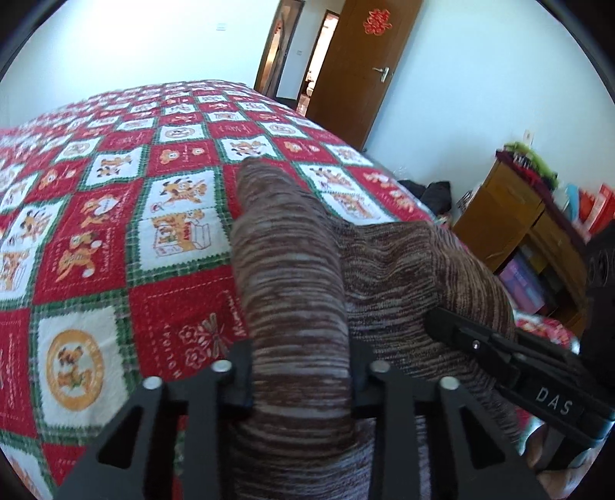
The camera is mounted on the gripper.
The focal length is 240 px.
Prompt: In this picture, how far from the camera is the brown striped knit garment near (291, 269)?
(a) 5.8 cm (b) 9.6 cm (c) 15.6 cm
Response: b

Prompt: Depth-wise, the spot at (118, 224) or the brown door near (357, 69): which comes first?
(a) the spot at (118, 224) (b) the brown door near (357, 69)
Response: a

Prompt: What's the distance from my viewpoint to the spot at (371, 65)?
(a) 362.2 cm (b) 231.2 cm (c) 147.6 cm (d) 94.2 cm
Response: c

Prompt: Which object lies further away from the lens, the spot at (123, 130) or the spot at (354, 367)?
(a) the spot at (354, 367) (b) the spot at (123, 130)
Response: b

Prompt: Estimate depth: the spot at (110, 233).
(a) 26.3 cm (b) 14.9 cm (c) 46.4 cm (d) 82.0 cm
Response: b

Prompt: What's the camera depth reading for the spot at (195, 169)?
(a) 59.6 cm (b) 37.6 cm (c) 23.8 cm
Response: c

